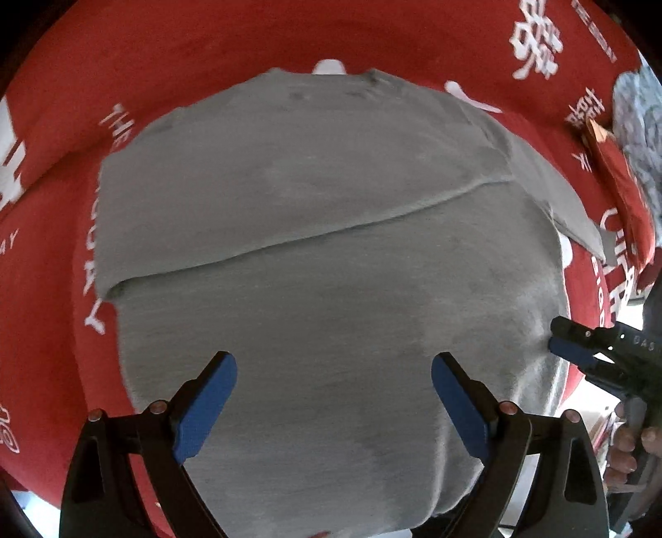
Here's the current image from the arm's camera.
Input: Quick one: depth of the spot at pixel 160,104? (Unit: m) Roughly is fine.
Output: approx. 0.19 m
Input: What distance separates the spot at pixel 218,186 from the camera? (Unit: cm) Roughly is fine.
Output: approx. 16 cm
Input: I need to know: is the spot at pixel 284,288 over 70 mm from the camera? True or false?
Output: true
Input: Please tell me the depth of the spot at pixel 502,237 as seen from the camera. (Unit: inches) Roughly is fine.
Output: approx. 8 in
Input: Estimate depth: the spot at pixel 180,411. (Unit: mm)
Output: approx. 64 mm
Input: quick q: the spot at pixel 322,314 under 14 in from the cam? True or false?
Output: true
